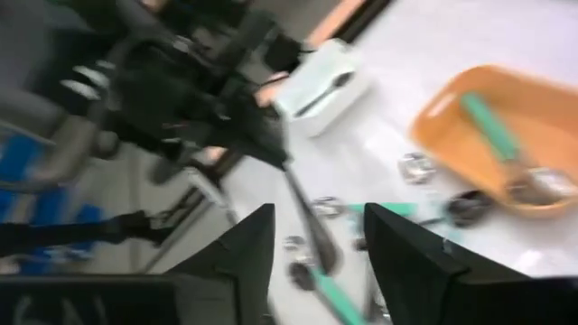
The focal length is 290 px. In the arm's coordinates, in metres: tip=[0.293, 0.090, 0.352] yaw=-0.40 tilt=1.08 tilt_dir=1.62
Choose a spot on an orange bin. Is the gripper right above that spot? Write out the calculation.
Orange bin: at (533, 104)
Going straight down, the gripper lands at: (489, 304)
Offset right in the picture ≈ 0.128 m
Offset up in the picture ≈ 0.230 m
Picture right, in the arm's axes = (cos(yaw), sin(yaw)) = (cos(-0.40), sin(-0.40)) = (0.921, -0.389)
Picture up, in the arm's axes = (-sin(yaw), cos(yaw)) = (0.389, 0.921)
Move = offset right * picture right + offset up * picture up = 0.128 * (0.921, -0.389) + 0.230 * (0.389, 0.921) = (0.207, 0.162) m
New position = tip + move = (0.293, 0.090) + (0.207, 0.162) = (0.500, 0.252) m
Length of the move = sqrt(0.207^2 + 0.162^2) = 0.263 m
Lined up (within 0.02 m)? 0.263 >= 0.02, so no
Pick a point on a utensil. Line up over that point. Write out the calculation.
Utensil: at (538, 185)
Going straight down, the gripper lands at: (489, 304)
Offset right in the picture ≈ 0.095 m
Offset up in the picture ≈ 0.126 m
Picture right, in the arm's axes = (cos(yaw), sin(yaw)) = (cos(-0.40), sin(-0.40)) = (0.921, -0.389)
Picture up, in the arm's axes = (-sin(yaw), cos(yaw)) = (0.389, 0.921)
Move = offset right * picture right + offset up * picture up = 0.095 * (0.921, -0.389) + 0.126 * (0.389, 0.921) = (0.137, 0.079) m
New position = tip + move = (0.293, 0.090) + (0.137, 0.079) = (0.430, 0.169) m
Length of the move = sqrt(0.137^2 + 0.079^2) = 0.158 m
Lined up already (within 0.02 m)? 0.158 >= 0.02, so no
